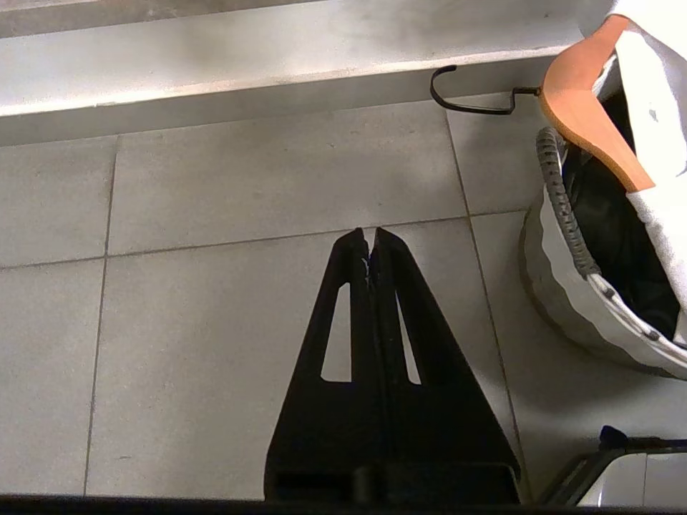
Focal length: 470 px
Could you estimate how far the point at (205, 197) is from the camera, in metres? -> Estimated at 0.762 metres.
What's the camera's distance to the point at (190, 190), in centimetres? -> The camera is 76.7 centimetres from the point at (190, 190).
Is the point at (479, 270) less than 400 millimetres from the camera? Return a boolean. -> false
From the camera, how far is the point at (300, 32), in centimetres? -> Roughly 67.1 centimetres.
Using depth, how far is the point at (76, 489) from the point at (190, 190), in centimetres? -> I get 46.5 centimetres.
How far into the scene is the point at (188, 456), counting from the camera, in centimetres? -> It's 63.5 centimetres away.
